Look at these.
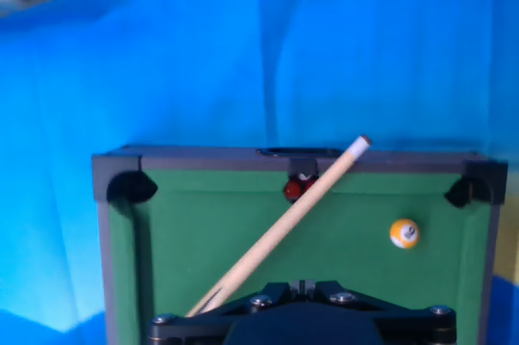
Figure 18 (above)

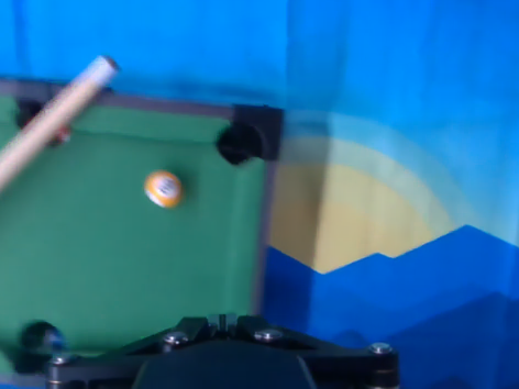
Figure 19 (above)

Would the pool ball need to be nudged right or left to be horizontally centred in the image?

Right

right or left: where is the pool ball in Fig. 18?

Right

